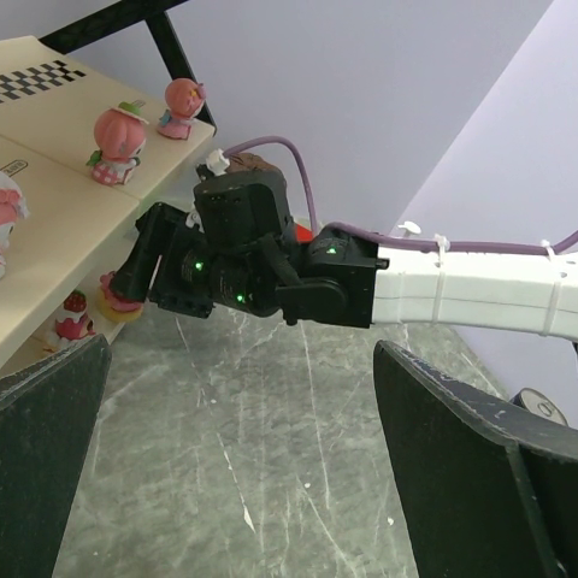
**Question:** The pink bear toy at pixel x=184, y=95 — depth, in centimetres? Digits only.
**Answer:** 46.6

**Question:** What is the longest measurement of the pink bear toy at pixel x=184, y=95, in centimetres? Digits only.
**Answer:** 6.0

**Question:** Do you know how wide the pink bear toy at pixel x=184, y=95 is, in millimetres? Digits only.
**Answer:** 31

